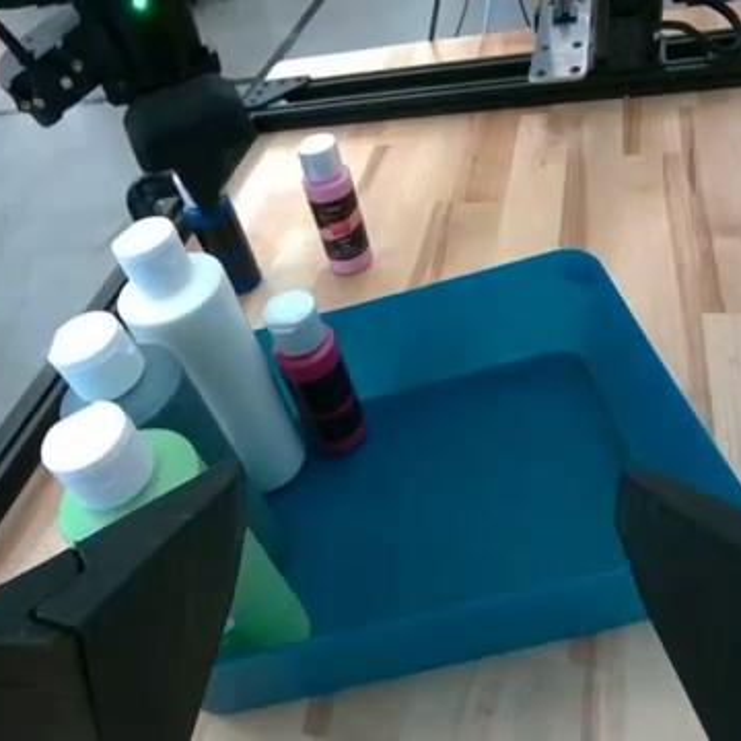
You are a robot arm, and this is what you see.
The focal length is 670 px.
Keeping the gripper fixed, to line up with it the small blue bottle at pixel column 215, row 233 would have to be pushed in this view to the right.
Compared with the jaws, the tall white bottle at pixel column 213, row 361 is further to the left in the image.
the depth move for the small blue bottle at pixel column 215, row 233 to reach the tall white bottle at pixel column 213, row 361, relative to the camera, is closer
